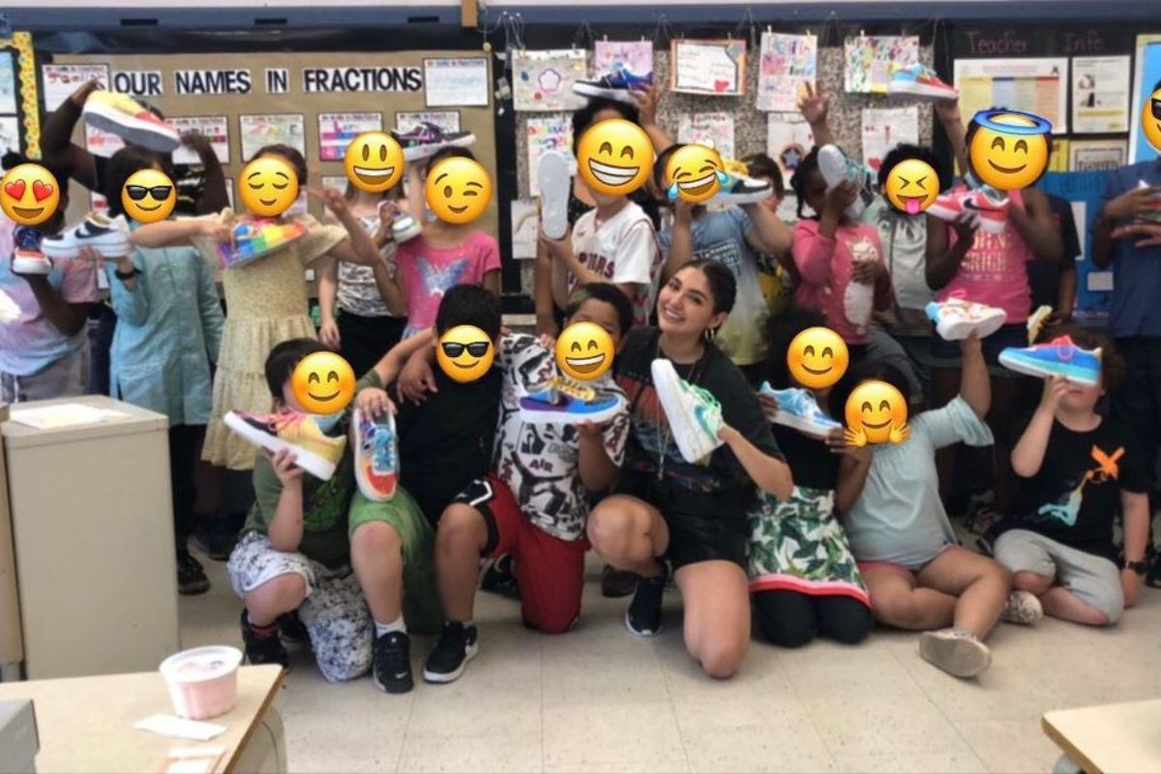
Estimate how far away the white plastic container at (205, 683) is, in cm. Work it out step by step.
Endpoints: (159, 669), (239, 669)
Physical size ≈ 8.9 cm
Size in the image = 239 − 159 = 80 px
Focal length ≈ 1080 px
Depth = focal length × physical size / size in the image = 1080 × 8.9 / 80 = 120.2 cm
